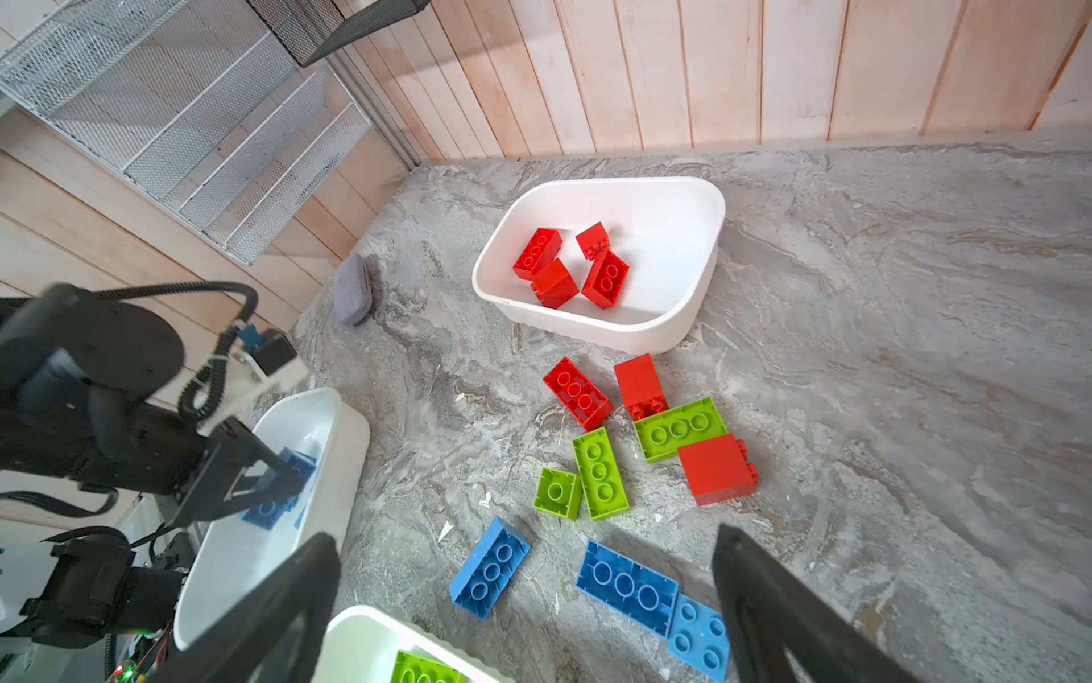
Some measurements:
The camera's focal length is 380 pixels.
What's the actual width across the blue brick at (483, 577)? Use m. Around 0.039 metres.
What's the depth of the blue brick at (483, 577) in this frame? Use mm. Around 302 millimetres.
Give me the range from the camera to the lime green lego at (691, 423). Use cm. Around 29.7 centimetres.
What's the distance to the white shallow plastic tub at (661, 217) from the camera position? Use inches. Around 15.7 inches.
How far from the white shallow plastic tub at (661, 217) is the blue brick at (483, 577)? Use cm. Around 35.7 centimetres.
